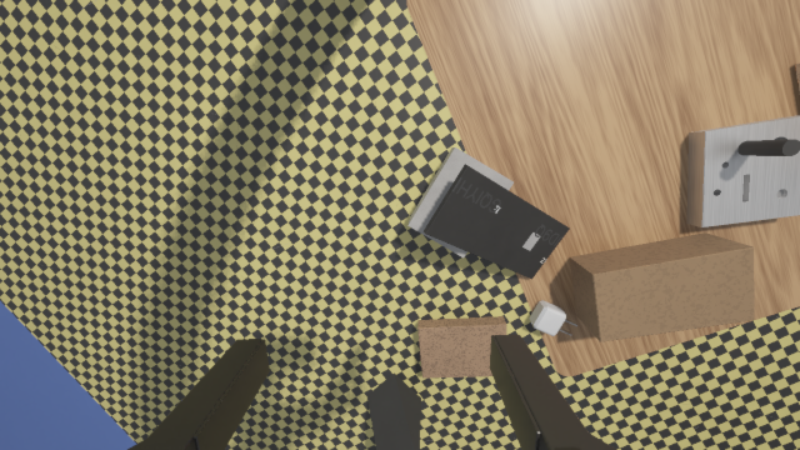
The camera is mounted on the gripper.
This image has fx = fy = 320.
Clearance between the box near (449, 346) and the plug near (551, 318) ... 2.8 centimeters
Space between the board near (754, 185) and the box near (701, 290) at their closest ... 1.2 centimeters
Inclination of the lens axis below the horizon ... 76 degrees
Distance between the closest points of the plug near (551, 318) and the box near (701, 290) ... 0.6 centimeters
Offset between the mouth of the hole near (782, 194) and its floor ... 0.4 centimeters
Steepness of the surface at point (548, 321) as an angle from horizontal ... 1 degree
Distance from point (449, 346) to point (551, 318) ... 11.6 centimeters
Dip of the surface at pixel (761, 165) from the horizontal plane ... 0 degrees
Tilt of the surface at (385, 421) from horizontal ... 62 degrees
